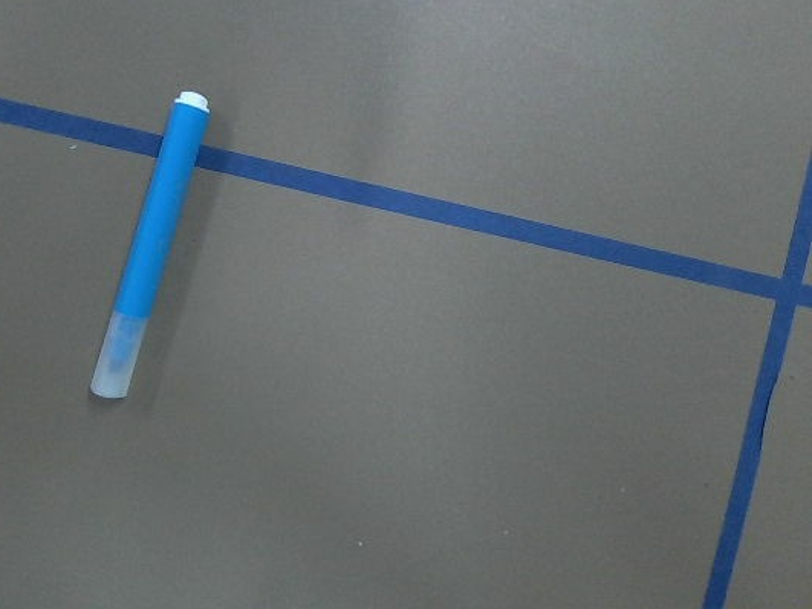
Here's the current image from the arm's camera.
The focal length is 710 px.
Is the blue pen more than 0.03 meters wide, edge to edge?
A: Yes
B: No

B

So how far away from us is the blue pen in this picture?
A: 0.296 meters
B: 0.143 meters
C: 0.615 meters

A

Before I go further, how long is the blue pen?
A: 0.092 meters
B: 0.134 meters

B

